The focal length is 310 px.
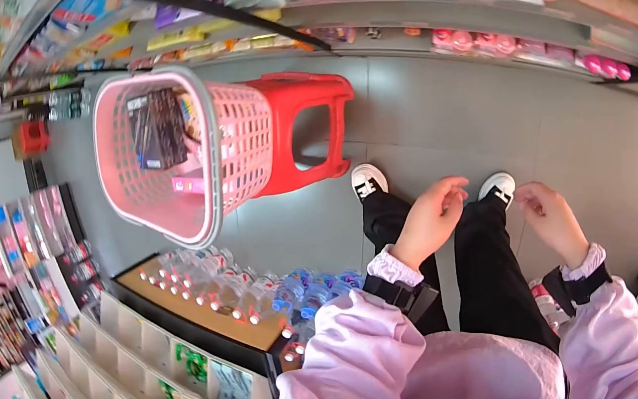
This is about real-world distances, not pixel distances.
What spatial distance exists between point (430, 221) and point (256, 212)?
44.92 inches

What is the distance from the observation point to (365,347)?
29.2 centimetres

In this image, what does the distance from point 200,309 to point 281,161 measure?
2.854 ft

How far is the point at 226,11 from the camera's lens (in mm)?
467

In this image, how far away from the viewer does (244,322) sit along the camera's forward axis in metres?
1.14

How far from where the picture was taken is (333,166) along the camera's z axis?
1.00m

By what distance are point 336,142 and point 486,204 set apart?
20.19 inches

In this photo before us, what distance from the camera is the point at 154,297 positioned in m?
1.31

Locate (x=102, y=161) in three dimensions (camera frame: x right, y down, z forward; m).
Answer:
(-0.511, -0.074, 0.583)

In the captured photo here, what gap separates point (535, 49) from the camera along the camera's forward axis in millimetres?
590

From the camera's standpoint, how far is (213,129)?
1.350ft

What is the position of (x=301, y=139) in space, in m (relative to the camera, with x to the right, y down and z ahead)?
(-0.070, -0.236, 1.203)

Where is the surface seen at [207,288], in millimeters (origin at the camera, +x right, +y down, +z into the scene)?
(-501, 405, 1274)

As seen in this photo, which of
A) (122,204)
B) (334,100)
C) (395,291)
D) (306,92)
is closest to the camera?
(395,291)

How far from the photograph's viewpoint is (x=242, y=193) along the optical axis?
1.864 feet

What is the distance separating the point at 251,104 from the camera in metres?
0.56

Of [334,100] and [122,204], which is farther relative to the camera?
[334,100]

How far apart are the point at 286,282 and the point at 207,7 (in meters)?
1.08

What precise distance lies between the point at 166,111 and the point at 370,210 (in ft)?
2.20

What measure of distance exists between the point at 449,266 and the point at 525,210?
474mm

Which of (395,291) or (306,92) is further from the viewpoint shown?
(306,92)

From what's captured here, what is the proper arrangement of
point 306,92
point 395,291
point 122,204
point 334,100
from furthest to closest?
point 334,100 > point 306,92 > point 122,204 > point 395,291

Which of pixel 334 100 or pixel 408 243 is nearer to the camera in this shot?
pixel 408 243
